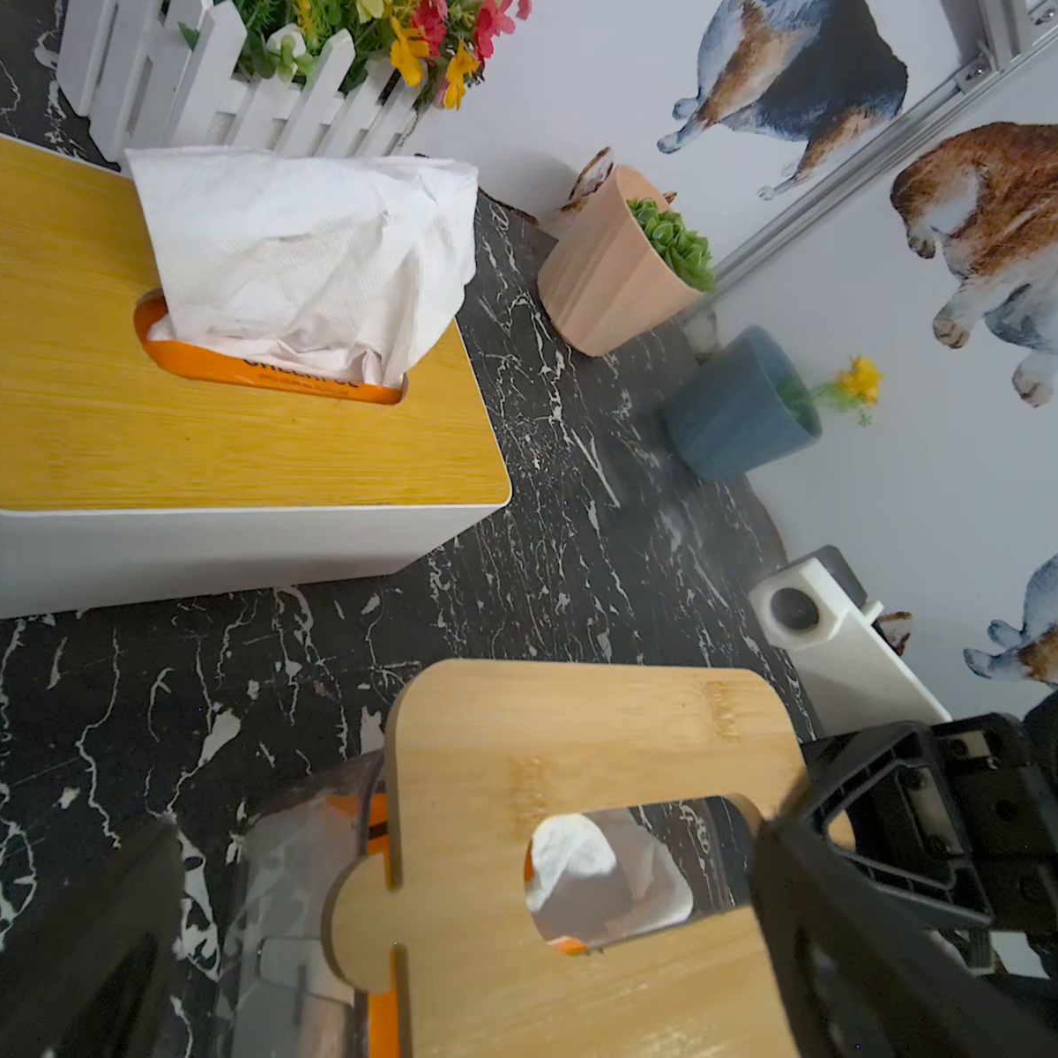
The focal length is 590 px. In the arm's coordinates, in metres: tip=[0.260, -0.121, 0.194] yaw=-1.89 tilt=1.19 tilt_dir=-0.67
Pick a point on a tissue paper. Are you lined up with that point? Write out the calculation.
Tissue paper: at (310, 255)
Where the gripper would land if lowered vertically: (339, 872)
Gap right in the picture ≈ -0.033 m
Gap up in the picture ≈ 0.174 m
Picture right, in the arm's axes = (cos(yaw), sin(yaw)) = (cos(-1.89), sin(-1.89)) = (-0.314, -0.949)
Picture up, in the arm's axes = (-sin(yaw), cos(yaw)) = (0.949, -0.314)
Move = gap right × picture right + gap up × picture up = -0.033 × (-0.314, -0.949) + 0.174 × (0.949, -0.314) = (0.175, -0.023) m
Target = tip + move = (0.260, -0.121) + (0.175, -0.023) = (0.435, -0.144) m
Length of the move = √(0.175² + (-0.023)²) = 0.177 m
Lined up (within 0.02 m)? 0.177 ≥ 0.02, so no
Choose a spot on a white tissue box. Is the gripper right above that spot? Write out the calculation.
White tissue box: at (134, 482)
Where the gripper would land if lowered vertically: (339, 872)
Gap right in the picture ≈ -0.057 m
Gap up in the picture ≈ 0.095 m
Picture right, in the arm's axes = (cos(yaw), sin(yaw)) = (cos(-1.89), sin(-1.89)) = (-0.314, -0.949)
Picture up, in the arm's axes = (-sin(yaw), cos(yaw)) = (0.949, -0.314)
Move = gap right × picture right + gap up × picture up = -0.057 × (-0.314, -0.949) + 0.095 × (0.949, -0.314) = (0.108, 0.024) m
Target = tip + move = (0.260, -0.121) + (0.108, 0.024) = (0.368, -0.097) m
Length of the move = √(0.108² + 0.024²) = 0.111 m
Lined up (within 0.02 m)? 0.111 ≥ 0.02, so no
